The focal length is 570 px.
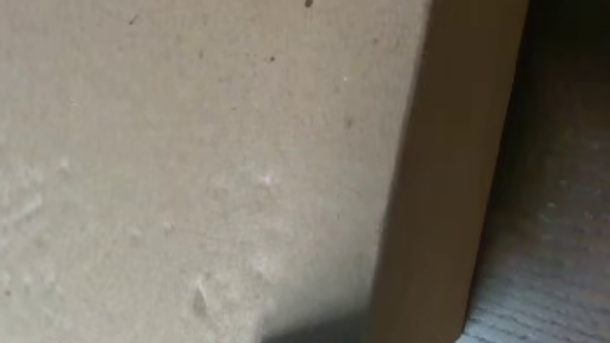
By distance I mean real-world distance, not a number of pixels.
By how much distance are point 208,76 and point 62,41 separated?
40mm

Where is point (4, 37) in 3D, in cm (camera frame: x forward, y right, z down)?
(12.7, -7.0, -3.1)

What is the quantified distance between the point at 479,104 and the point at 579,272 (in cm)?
7.2

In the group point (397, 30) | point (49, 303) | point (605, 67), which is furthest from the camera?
point (605, 67)

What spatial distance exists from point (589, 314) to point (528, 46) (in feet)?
0.263

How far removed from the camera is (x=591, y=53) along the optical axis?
16.9 centimetres

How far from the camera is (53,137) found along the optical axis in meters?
0.119

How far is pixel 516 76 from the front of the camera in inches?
6.99

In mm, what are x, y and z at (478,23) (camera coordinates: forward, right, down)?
(115, 33, -29)

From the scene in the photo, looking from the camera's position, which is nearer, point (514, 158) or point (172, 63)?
point (172, 63)

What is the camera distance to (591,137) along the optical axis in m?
0.169

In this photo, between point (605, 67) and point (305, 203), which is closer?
point (305, 203)

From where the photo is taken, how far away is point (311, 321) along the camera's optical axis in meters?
0.092

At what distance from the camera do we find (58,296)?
0.388 ft

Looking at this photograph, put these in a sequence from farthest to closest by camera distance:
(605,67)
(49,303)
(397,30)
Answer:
(605,67), (49,303), (397,30)

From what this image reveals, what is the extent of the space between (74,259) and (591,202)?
0.464ft

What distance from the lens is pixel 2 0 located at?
0.127 m

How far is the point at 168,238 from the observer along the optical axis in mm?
105

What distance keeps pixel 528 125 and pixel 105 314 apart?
0.433ft

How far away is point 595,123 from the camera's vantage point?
0.553 ft

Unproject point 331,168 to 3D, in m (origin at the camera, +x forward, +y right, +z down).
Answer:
(0.092, 0.004, 0.000)

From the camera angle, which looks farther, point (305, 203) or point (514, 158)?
point (514, 158)
